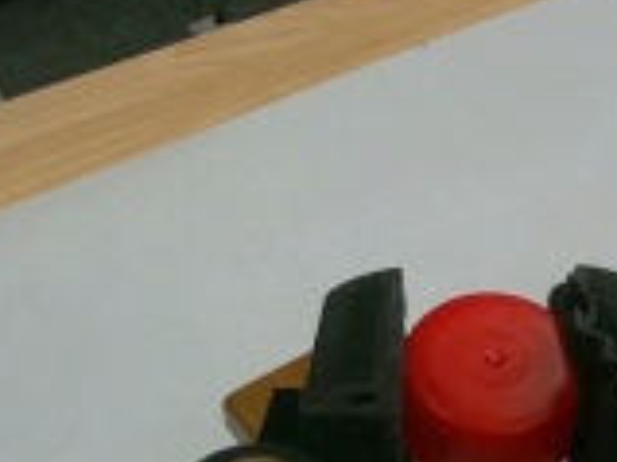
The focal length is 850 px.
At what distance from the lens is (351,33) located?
1.454 feet

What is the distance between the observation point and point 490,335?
0.084 meters

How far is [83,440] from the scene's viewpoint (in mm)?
244

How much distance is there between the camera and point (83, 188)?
328mm

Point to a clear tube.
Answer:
(487, 432)

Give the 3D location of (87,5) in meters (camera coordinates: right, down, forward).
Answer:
(-0.415, -0.425, 1.723)

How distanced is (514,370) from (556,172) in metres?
0.257

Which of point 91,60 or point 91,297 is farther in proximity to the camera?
point 91,60

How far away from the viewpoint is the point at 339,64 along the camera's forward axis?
1.387 ft

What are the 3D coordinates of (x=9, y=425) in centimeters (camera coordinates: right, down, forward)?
(-8.6, 5.7, 25.0)

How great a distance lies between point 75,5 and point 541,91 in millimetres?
1508

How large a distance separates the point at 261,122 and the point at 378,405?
0.288 meters

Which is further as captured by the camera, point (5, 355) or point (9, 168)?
point (9, 168)

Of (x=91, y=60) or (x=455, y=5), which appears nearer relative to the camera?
(x=455, y=5)

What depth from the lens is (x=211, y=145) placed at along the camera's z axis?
0.344 m

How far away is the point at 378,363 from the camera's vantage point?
80 mm

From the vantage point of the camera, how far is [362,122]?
1.155 ft

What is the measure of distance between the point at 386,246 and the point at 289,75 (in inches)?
5.79
